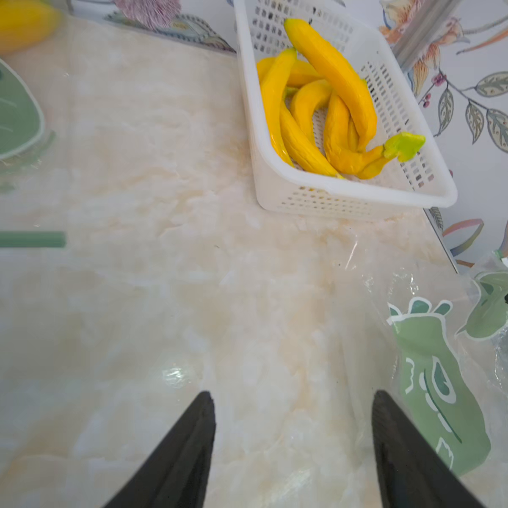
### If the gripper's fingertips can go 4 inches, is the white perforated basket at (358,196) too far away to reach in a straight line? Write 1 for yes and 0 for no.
1

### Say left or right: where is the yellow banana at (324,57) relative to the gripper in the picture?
Right.

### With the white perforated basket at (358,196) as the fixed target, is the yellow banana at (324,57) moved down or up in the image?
Down.

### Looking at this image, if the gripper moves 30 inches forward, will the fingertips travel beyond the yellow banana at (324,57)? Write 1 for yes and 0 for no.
1

